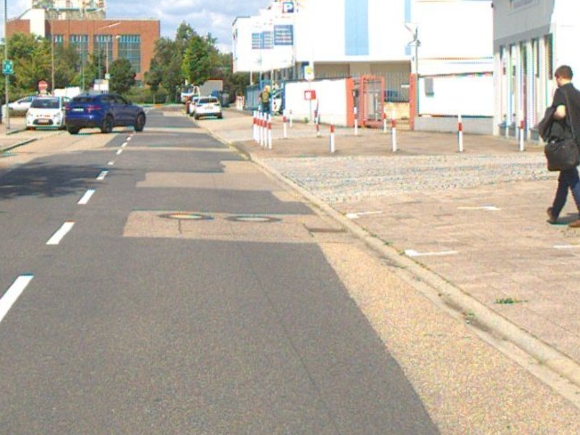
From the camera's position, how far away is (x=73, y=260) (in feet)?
46.0

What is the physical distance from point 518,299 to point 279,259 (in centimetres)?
360

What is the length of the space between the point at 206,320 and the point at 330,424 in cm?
318

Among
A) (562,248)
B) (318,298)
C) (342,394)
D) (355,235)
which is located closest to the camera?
(342,394)

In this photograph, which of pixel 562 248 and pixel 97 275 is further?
pixel 562 248

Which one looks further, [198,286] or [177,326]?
[198,286]

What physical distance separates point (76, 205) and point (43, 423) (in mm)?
14748

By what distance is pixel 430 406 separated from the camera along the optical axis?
24.6 ft

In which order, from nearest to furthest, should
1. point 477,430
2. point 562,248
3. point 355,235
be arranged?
1. point 477,430
2. point 562,248
3. point 355,235

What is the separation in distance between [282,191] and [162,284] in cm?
1344

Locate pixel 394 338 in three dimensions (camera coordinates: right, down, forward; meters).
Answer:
(0.68, 0.76, 9.65)

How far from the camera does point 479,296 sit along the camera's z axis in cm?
1191

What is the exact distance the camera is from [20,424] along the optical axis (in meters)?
6.76

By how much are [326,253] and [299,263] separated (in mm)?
829

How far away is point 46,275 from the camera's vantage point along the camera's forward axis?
12.7 metres

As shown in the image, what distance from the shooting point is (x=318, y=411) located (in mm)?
7241

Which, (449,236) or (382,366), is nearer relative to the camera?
(382,366)

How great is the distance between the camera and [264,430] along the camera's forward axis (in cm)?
683

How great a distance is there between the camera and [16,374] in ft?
26.1

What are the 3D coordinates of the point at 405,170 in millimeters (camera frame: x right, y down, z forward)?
(2396, -942, 30213)

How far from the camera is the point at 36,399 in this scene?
7.33 metres

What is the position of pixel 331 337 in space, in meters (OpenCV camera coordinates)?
(0.27, 0.75, 9.58)

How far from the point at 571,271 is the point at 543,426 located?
19.9 feet
